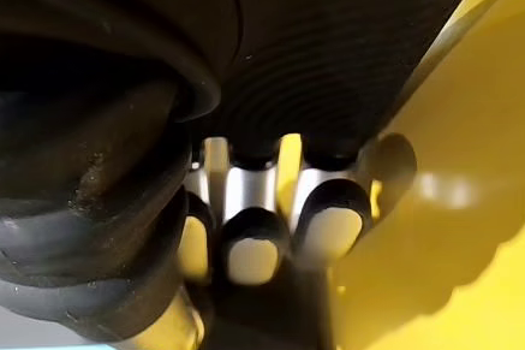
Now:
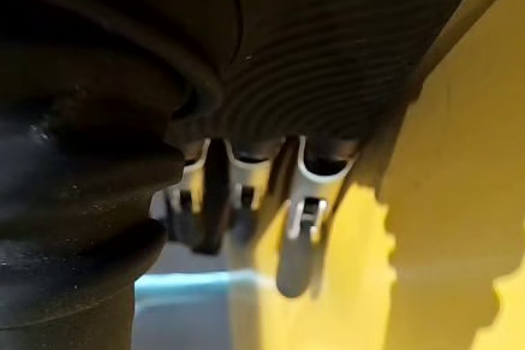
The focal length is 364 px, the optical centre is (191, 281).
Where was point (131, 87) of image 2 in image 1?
on the gripper
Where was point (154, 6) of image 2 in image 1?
on the gripper
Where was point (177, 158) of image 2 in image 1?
on the gripper
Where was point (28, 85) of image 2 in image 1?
on the gripper
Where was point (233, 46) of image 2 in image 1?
on the gripper
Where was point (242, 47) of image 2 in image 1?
on the gripper
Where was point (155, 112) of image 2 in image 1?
on the gripper
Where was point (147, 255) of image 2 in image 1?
on the gripper
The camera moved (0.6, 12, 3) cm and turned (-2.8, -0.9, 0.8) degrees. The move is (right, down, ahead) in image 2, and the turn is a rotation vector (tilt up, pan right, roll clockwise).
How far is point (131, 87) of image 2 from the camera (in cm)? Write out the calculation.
Match in image 1: it moves with the camera, so can't triangulate
Depth ≈ 4.9 cm
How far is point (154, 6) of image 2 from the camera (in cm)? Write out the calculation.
Match in image 1: it moves with the camera, so can't triangulate
Depth ≈ 3.9 cm
